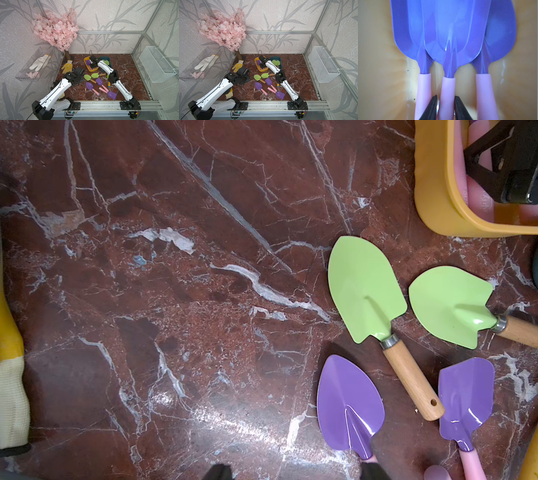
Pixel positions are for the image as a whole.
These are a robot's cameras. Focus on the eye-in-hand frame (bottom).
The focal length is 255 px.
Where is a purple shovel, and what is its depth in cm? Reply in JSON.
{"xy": [349, 405], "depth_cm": 26.3}
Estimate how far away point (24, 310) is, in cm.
21.7
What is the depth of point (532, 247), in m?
0.296
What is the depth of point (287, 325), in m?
0.255
